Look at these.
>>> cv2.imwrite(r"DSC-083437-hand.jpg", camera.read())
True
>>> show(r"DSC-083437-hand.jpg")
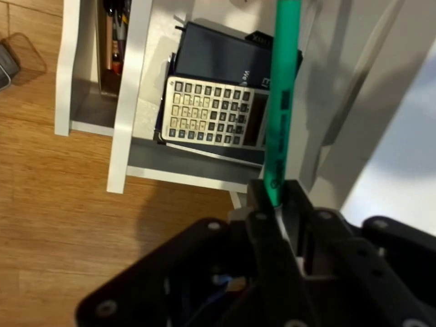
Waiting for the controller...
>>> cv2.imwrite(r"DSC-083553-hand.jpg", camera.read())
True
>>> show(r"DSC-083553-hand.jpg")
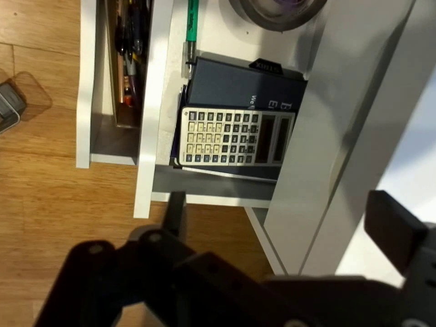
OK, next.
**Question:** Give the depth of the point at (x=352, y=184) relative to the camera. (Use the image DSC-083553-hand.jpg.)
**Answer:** Around 0.219 meters

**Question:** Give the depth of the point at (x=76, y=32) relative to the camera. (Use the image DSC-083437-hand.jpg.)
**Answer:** Around 0.371 meters

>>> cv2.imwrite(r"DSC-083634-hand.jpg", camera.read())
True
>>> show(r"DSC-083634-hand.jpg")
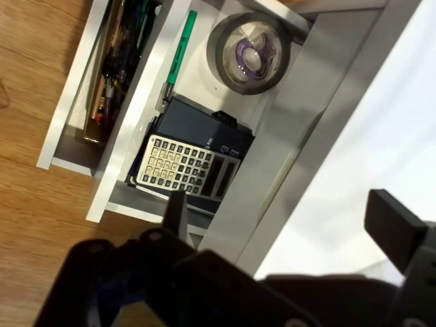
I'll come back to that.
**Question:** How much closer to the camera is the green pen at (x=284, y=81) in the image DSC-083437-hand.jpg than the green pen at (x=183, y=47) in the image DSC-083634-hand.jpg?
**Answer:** 0.288 meters

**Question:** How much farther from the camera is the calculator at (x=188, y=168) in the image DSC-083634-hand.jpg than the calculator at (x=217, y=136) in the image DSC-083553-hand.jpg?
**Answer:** 0.072 meters

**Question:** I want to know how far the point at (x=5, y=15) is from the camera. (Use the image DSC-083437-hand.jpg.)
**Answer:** Around 0.742 meters

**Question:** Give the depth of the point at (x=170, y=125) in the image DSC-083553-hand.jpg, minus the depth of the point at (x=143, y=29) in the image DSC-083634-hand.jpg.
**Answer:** -0.092 meters

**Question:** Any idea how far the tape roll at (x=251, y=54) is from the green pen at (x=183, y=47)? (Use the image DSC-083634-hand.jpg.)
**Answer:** Around 0.088 meters

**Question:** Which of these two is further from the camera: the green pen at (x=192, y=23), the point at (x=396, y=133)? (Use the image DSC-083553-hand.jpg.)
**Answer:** The green pen at (x=192, y=23)

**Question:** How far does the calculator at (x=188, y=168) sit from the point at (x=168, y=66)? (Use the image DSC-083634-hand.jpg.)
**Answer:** Around 0.138 meters

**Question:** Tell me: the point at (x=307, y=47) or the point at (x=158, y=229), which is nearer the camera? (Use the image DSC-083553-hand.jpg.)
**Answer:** The point at (x=158, y=229)

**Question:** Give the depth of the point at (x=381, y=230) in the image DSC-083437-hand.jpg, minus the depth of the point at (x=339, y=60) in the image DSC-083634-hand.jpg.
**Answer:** -0.191 meters

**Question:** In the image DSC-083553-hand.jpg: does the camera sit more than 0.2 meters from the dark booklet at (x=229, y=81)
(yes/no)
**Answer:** Yes

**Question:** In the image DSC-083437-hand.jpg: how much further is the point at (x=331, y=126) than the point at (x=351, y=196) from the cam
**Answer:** Around 0.048 meters

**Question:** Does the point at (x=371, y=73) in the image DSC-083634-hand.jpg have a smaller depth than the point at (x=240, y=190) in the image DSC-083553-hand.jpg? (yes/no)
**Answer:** Yes

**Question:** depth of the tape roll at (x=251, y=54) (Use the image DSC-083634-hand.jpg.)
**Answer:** Around 0.413 meters

